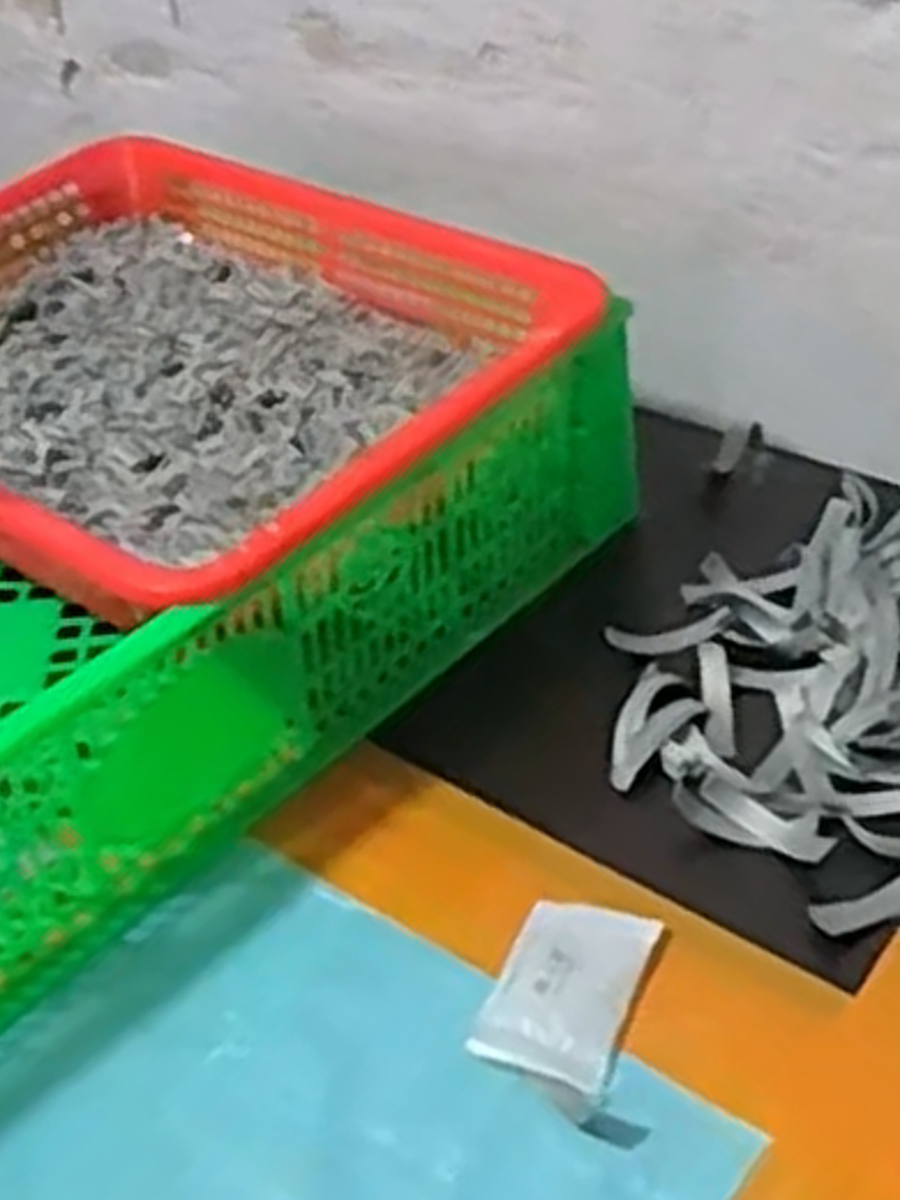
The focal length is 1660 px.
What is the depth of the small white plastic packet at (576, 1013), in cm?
48.7
